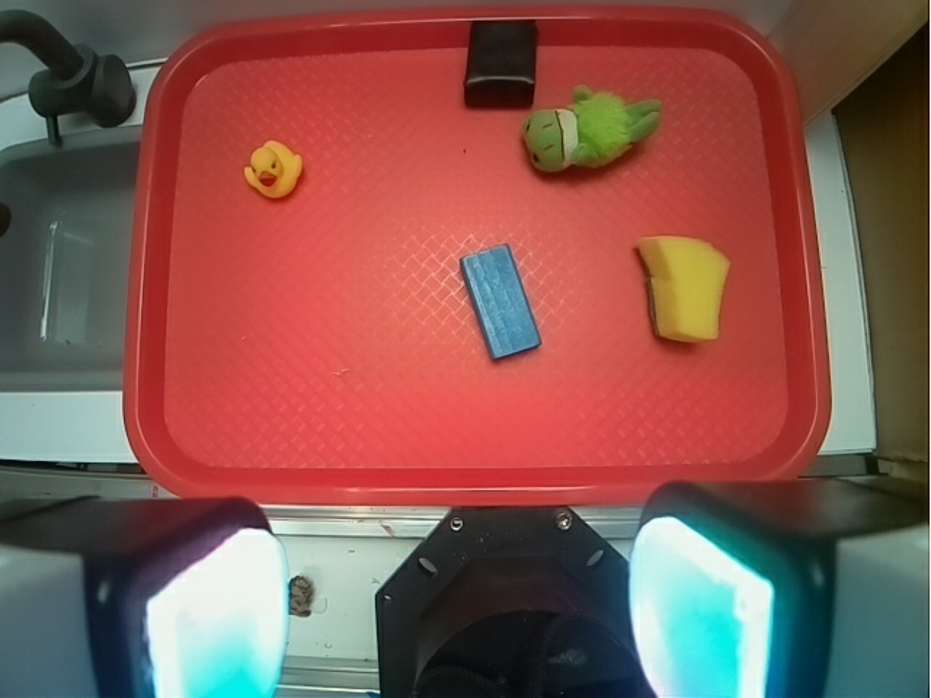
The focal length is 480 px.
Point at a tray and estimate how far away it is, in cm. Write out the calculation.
Pixel: (335, 423)
Edges: (133, 260), (816, 254)
Span in the image = sqrt((816 - 133)^2 + (260 - 254)^2) = 683 px
Physical span ≈ 40.9 cm
Depth = focal length * physical span / span in the image = 480 * 40.9 / 683 = 28.7 cm
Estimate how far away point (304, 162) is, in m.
0.30
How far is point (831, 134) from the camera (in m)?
0.30
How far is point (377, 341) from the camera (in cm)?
28.8
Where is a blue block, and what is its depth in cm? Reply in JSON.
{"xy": [501, 300], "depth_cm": 27.3}
